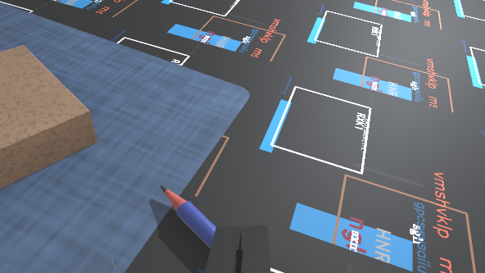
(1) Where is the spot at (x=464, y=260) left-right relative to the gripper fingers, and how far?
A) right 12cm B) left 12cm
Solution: A
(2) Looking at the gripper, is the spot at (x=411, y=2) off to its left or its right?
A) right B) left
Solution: A
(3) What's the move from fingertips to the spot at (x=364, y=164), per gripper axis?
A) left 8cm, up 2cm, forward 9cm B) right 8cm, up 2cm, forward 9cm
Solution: B
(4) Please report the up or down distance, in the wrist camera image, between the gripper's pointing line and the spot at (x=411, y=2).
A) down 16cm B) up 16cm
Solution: B
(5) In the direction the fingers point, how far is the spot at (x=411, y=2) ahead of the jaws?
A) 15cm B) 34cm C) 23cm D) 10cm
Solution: B
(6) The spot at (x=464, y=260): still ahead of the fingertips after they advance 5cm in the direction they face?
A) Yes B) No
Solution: B
